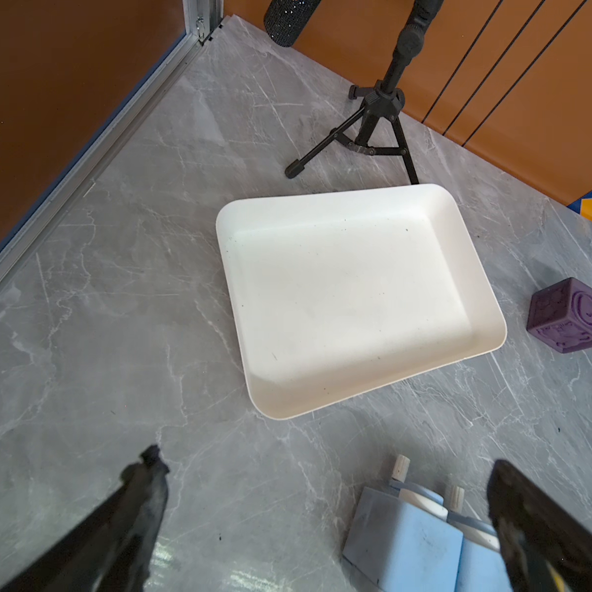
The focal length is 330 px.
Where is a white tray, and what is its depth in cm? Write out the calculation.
Location: (362, 297)
Opposite edges: (234, 319), (471, 240)
Apparent span = √((471 - 234)² + (319 - 240)²) = 250 px
Real span ≈ 27.4 cm
Distance = focal length × real span / apparent span = 330 × 27.4 / 250 = 36.2 cm
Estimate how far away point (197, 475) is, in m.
0.263
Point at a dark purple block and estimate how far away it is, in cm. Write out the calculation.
Location: (569, 309)
Opposite edges: (564, 353), (571, 277)
Apparent span = √((571 - 564)² + (353 - 277)²) = 76 px
Real span ≈ 8.7 cm
Distance = focal length × real span / apparent span = 330 × 8.7 / 76 = 37.8 cm
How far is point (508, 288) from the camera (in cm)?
42.4
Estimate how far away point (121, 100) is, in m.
0.403
